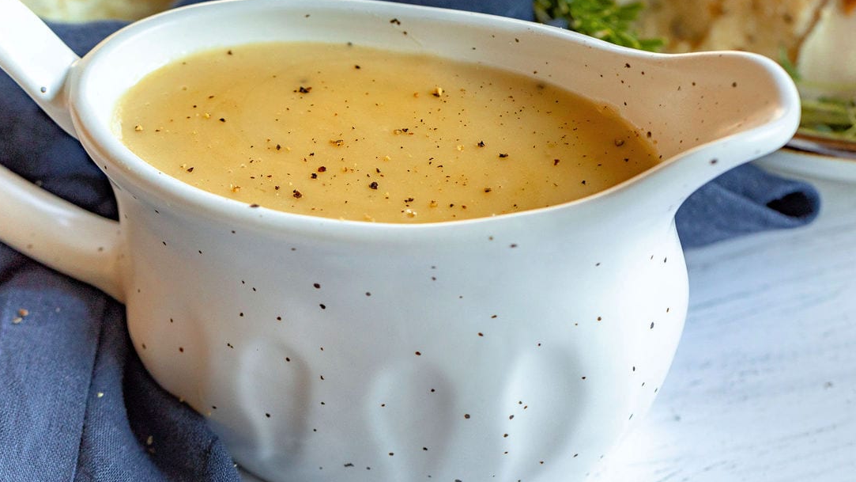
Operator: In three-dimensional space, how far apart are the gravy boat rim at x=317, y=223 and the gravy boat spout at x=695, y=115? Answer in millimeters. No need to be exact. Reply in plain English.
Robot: The distance of the gravy boat rim at x=317, y=223 from the gravy boat spout at x=695, y=115 is about 90 mm.
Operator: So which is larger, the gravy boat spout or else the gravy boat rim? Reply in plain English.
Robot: Between the gravy boat spout and the gravy boat rim, the physically larger object is the gravy boat rim.
